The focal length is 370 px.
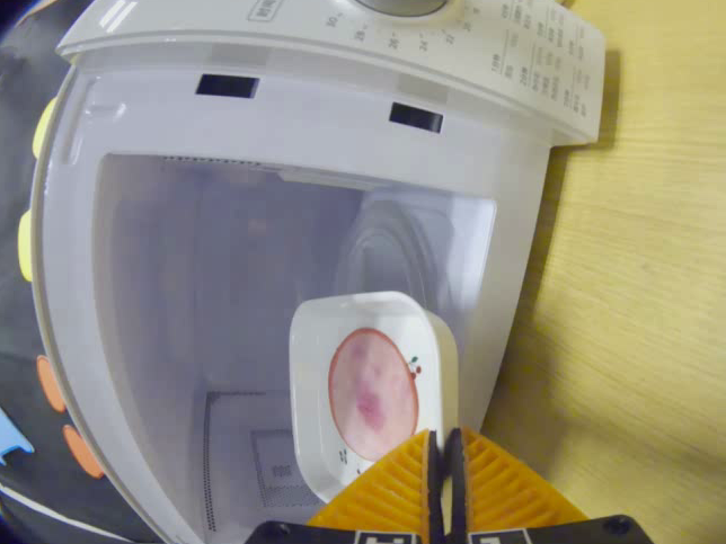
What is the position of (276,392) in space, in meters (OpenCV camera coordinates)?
(-0.119, 0.176, 0.443)

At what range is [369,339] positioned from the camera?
0.20m

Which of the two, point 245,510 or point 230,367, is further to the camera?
point 230,367

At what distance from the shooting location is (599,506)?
11.3cm

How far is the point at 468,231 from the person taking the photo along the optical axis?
18.5 cm

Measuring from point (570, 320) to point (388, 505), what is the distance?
13.8cm

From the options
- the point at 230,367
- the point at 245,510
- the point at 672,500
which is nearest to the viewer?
the point at 672,500

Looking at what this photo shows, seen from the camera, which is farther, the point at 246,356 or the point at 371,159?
the point at 246,356

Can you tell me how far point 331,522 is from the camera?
7.5 centimetres

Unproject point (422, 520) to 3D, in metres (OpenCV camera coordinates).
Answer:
(0.012, 0.075, 0.074)

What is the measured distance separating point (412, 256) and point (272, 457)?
28.0 centimetres

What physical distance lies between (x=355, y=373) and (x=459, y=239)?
110 mm

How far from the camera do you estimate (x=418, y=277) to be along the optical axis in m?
0.24

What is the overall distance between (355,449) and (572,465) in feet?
0.44

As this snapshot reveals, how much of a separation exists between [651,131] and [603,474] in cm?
19.4

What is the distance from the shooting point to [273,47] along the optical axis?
92 mm

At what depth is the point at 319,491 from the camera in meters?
0.21

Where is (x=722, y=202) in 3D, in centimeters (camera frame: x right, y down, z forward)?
(13.7, -3.5, 8.5)

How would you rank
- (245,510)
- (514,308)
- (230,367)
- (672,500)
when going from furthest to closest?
(230,367) > (245,510) > (514,308) > (672,500)

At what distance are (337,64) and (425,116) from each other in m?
0.05

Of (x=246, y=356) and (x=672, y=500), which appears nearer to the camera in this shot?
(x=672, y=500)

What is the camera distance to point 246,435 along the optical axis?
0.35 metres

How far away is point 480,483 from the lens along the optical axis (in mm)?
90
